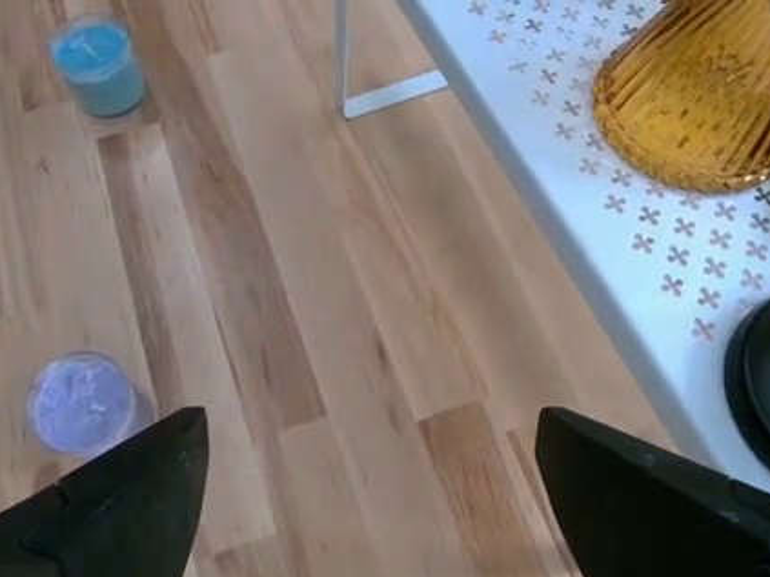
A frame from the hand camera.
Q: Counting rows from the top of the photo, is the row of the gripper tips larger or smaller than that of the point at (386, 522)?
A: Smaller
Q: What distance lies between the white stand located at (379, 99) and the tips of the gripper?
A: About 34.8 cm
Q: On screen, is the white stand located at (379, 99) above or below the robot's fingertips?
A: Above
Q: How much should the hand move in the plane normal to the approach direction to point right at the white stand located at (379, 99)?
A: Right 2.3 cm and up 6.2 cm
